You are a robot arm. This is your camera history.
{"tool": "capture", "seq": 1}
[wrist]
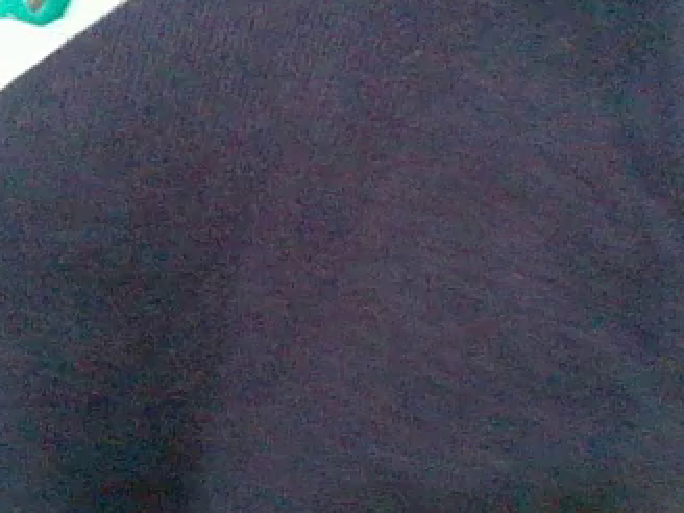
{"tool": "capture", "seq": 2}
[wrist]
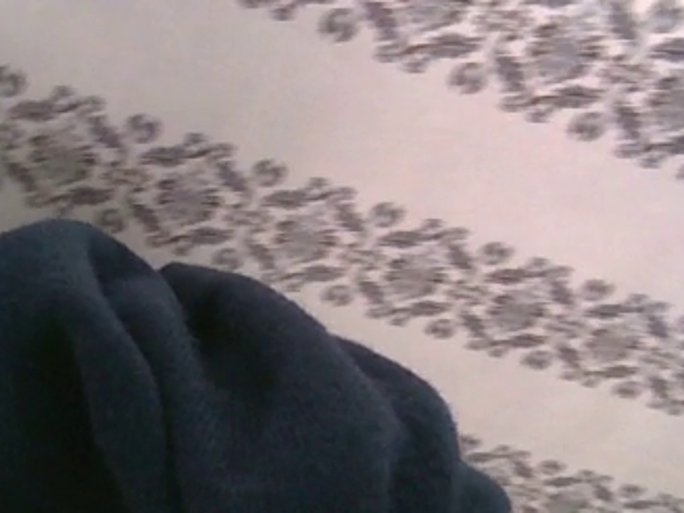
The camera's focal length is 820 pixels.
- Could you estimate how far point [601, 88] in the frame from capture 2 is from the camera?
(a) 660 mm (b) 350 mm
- b
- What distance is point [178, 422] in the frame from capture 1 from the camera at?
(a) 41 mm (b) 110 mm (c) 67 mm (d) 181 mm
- c
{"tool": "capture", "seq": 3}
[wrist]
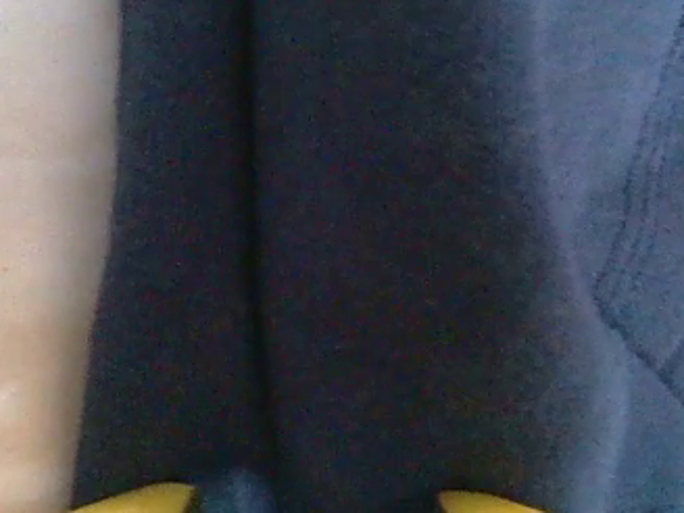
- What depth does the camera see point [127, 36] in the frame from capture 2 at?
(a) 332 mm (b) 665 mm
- a
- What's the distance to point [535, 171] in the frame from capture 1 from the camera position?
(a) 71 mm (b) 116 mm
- a
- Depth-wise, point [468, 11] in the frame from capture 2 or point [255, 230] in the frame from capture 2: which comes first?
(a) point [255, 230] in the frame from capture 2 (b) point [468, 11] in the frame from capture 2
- b
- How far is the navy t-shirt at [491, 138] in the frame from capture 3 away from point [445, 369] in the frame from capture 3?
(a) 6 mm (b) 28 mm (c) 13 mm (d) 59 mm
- b
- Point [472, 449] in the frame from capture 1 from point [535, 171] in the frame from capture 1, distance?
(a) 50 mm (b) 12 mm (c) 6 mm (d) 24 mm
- d
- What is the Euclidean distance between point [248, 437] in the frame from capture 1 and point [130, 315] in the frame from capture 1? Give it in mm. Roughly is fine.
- 14 mm
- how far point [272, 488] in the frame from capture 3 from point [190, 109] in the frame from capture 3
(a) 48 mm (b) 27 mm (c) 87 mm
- a
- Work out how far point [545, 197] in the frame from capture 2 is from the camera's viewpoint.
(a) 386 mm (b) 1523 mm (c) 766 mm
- a
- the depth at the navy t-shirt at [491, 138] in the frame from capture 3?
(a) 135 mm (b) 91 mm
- b
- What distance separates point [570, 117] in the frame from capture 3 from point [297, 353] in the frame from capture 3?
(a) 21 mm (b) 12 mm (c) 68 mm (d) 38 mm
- c
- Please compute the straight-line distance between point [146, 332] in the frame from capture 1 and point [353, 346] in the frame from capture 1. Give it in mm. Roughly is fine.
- 17 mm
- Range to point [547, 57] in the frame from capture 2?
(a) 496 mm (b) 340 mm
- b
